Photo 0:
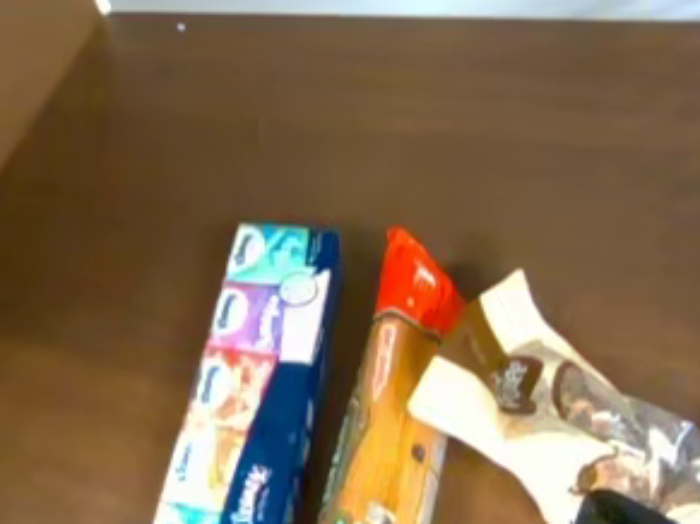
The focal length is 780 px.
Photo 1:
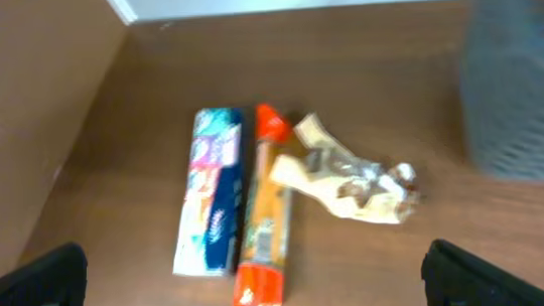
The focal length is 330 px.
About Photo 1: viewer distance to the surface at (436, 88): 0.555 m
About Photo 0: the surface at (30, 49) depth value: 0.749 m
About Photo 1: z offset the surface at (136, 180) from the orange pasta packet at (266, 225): 0.143 m
